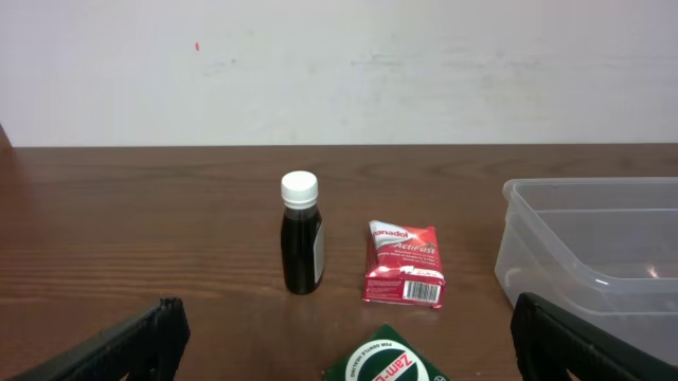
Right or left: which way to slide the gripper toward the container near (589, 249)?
right

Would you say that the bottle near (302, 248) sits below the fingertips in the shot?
no

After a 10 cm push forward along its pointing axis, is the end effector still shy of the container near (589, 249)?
yes

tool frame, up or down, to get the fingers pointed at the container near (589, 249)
down

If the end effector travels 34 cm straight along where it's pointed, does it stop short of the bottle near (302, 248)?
no

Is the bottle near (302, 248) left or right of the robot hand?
left

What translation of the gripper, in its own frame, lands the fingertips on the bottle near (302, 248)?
3.3 cm left, 10.0 cm down, 17.1 cm forward

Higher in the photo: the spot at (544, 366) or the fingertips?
the fingertips

